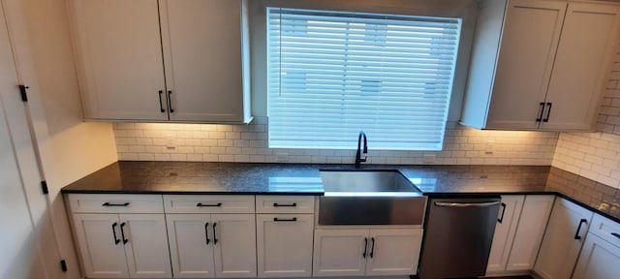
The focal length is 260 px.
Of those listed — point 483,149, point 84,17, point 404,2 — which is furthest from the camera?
point 483,149

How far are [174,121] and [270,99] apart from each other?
31.5 inches

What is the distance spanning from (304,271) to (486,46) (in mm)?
2334

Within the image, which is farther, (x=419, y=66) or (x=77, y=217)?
(x=419, y=66)

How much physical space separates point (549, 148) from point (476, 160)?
2.44ft

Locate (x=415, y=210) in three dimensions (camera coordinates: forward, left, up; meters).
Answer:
(1.89, -0.78, -0.53)

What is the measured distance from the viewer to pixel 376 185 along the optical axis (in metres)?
2.42

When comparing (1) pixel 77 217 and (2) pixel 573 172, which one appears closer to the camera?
(1) pixel 77 217

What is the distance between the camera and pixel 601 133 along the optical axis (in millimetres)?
2133

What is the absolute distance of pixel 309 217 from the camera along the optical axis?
1889 millimetres

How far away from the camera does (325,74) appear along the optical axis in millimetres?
2268

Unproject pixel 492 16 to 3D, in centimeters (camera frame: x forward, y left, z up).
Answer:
(202, -144, 97)

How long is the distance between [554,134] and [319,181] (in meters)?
2.39

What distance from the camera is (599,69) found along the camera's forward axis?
2.02m

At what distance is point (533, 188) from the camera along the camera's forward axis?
2023mm

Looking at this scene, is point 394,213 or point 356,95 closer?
point 394,213

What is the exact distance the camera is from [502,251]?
2.11 meters

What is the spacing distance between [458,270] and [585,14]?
2196mm

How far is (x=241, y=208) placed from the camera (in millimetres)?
1842

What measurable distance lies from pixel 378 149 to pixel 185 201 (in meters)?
1.69

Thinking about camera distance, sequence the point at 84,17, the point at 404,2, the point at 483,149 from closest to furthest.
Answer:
the point at 84,17 < the point at 404,2 < the point at 483,149

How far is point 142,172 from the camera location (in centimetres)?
209

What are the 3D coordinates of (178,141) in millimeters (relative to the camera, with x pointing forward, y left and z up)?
(2316, 1189, -22)
